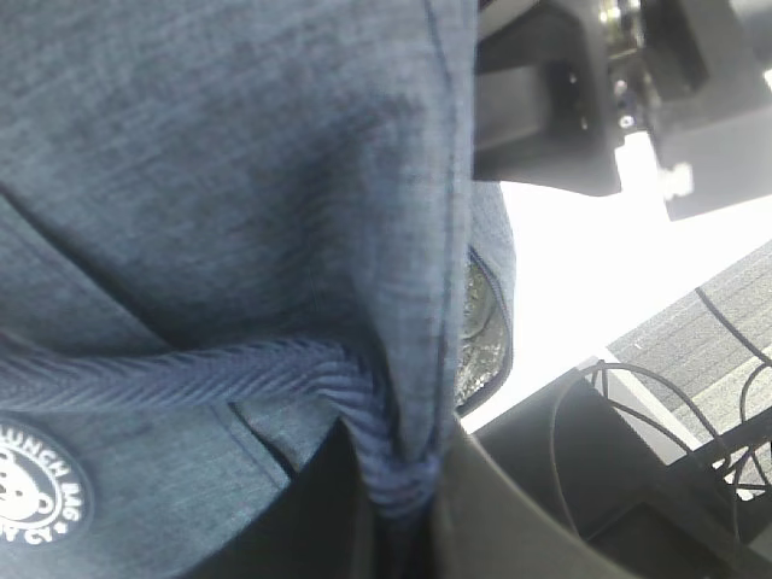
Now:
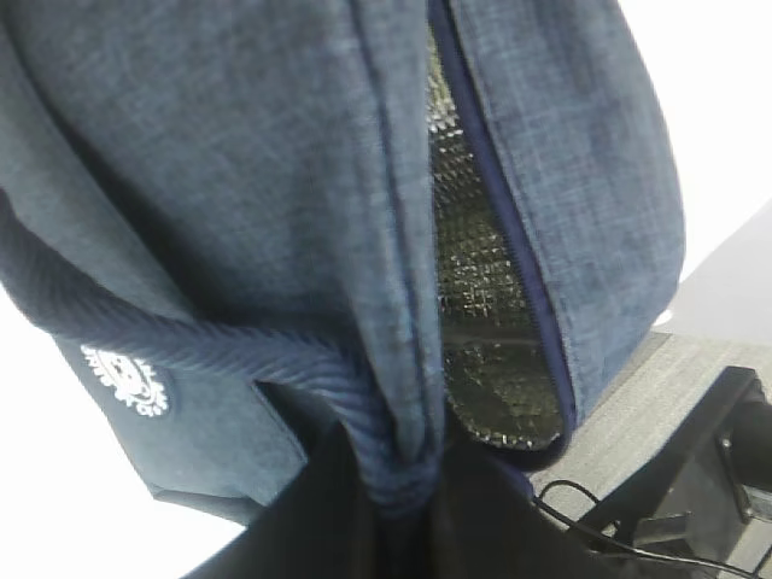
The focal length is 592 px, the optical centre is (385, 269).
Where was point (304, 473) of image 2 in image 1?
on the gripper
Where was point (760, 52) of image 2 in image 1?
out of view
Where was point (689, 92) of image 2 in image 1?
out of view
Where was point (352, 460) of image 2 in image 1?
on the gripper
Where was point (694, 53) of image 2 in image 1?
out of view
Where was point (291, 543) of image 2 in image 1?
on the gripper
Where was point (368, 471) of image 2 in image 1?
moved
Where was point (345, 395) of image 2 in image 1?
moved
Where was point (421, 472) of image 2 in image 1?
moved
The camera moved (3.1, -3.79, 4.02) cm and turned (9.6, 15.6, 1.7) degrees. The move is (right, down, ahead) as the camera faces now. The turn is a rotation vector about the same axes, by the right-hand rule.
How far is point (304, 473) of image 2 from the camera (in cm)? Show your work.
Same point in image 1: it moves with the camera, so can't triangulate
Depth by eye ≈ 8.5 cm
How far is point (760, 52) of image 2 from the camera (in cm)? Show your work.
Same point in image 1: out of view, so can't triangulate
Depth by eye ≈ 54.8 cm
